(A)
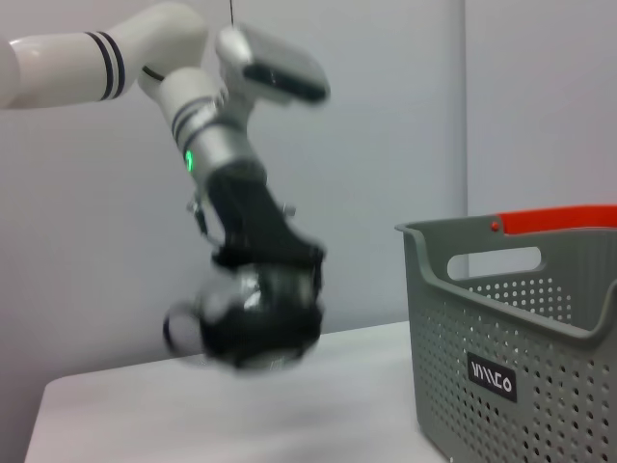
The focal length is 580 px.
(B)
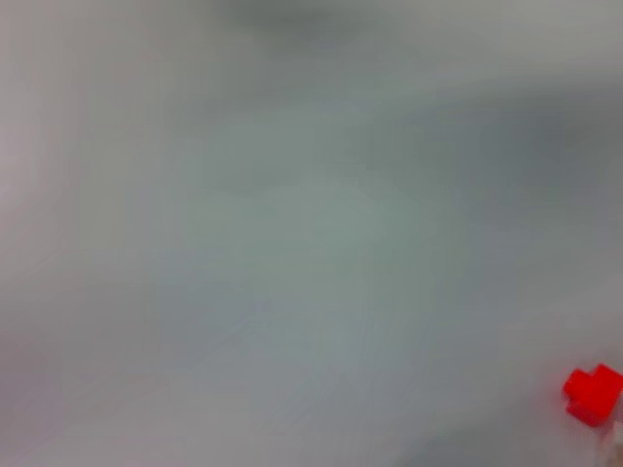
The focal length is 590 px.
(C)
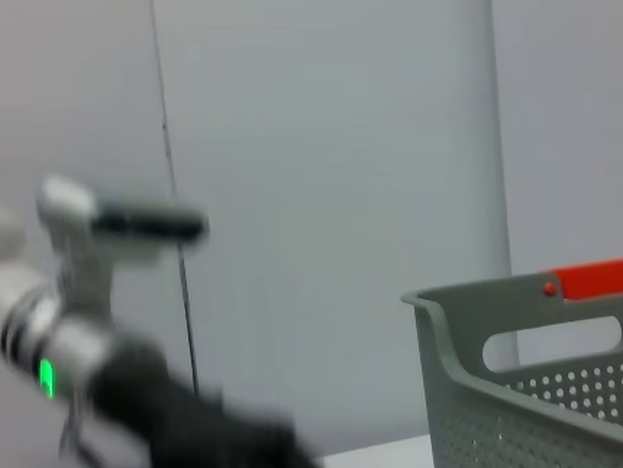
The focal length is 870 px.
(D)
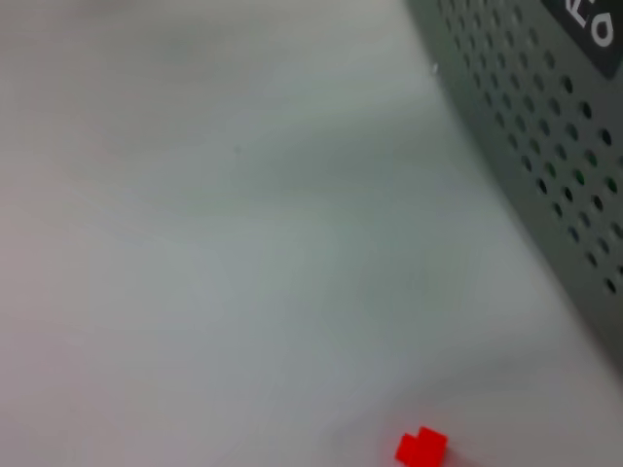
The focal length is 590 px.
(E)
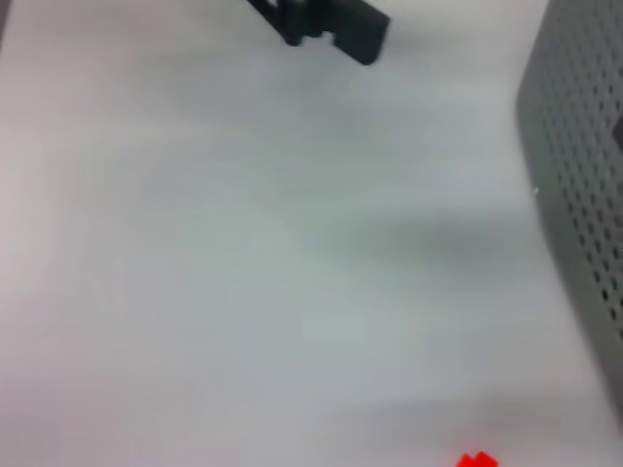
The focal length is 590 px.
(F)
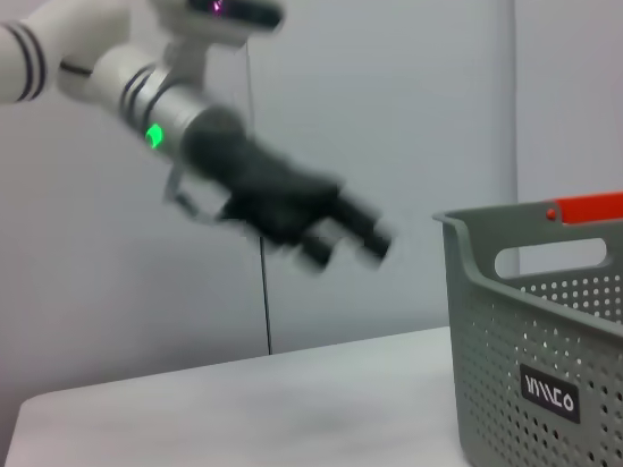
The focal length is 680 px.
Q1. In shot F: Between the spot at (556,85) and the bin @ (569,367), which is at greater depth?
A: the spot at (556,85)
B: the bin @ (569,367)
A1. A: the spot at (556,85)

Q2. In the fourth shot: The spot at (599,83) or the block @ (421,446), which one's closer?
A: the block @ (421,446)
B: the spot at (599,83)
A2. B: the spot at (599,83)

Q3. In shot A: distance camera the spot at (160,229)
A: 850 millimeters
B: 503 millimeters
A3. A: 850 millimeters

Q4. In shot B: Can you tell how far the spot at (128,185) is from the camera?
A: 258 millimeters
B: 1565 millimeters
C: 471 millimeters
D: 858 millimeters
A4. A: 258 millimeters

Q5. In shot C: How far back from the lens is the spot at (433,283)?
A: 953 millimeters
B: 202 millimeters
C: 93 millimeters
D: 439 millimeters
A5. A: 953 millimeters

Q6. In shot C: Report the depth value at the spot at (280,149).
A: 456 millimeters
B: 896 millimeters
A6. B: 896 millimeters

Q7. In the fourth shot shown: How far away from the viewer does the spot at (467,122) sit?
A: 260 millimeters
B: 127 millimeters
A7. A: 260 millimeters

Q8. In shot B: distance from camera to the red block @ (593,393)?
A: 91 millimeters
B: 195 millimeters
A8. B: 195 millimeters

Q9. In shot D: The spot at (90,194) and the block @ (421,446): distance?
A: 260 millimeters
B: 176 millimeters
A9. B: 176 millimeters

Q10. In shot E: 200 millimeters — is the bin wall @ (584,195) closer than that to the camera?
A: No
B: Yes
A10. A: No

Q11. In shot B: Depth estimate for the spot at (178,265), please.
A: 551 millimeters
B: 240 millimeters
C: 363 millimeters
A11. B: 240 millimeters

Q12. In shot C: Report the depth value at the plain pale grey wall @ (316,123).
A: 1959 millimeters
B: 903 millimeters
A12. B: 903 millimeters

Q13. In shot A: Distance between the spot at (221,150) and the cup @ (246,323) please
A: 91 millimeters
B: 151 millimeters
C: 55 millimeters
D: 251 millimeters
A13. B: 151 millimeters

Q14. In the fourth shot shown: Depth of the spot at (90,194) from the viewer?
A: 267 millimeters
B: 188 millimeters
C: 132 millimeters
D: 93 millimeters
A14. A: 267 millimeters

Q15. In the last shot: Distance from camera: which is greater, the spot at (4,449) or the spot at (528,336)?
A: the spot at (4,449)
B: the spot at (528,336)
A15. A: the spot at (4,449)

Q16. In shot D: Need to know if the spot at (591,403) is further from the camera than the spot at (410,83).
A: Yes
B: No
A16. B: No

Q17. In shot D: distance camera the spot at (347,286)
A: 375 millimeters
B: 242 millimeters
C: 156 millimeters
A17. B: 242 millimeters

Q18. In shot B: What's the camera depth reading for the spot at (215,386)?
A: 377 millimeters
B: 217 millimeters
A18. B: 217 millimeters

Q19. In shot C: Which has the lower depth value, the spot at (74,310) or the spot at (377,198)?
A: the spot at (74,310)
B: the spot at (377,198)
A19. A: the spot at (74,310)

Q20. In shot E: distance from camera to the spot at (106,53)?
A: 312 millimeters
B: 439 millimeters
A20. B: 439 millimeters

